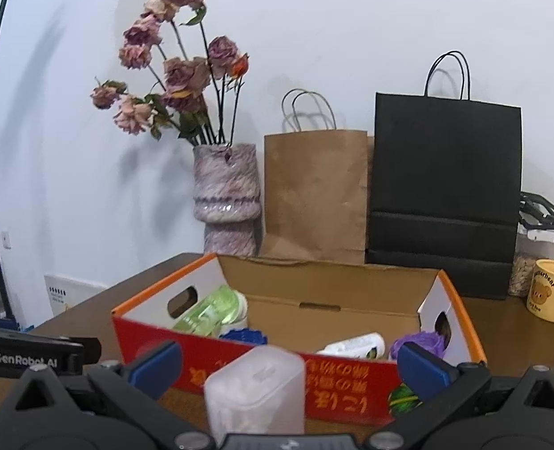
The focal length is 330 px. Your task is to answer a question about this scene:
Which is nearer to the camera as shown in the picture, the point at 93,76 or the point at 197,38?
the point at 197,38

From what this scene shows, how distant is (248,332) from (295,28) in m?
0.60

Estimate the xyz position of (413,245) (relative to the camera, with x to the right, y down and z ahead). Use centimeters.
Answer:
(22.0, 2.9, 50.3)

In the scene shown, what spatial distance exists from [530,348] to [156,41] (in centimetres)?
72.9

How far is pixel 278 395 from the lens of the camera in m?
0.16

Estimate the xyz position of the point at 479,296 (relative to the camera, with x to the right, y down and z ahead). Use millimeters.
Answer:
(338, 110, 467)

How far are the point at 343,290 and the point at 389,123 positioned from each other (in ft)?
0.90

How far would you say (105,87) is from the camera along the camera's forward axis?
0.60m

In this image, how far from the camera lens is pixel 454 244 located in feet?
1.56

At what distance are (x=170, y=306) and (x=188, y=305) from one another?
3.4cm

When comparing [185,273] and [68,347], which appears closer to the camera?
[68,347]

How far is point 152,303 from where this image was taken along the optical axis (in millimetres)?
337

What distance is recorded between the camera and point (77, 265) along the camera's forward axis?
3.232 feet

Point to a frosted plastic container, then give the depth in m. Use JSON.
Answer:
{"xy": [254, 390], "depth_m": 0.167}

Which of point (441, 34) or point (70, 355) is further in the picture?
point (441, 34)

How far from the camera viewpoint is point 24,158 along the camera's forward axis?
3.338ft

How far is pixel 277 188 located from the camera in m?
0.64

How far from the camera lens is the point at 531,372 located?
6.6cm
